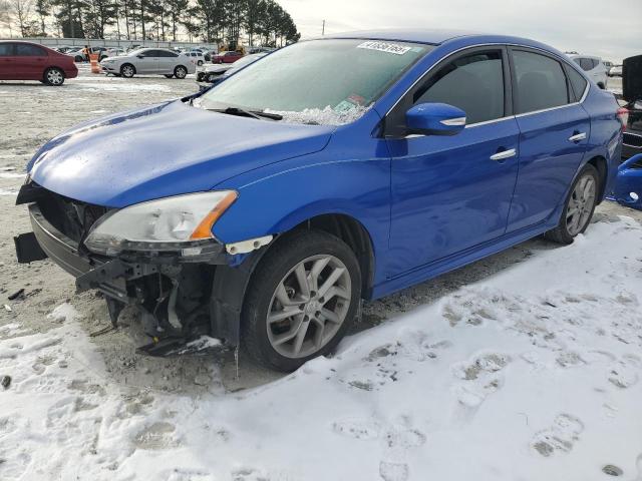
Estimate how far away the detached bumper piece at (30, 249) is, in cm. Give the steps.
Opposite edges: (24, 232), (32, 262)
Physical size ≈ 16.2 cm
Size in pixels = sqrt((32 - 24)^2 + (262 - 232)^2) = 31 px
Focal length ≈ 540 px
Depth = focal length * physical size / size in pixels = 540 * 16.2 / 31 = 282.2 cm
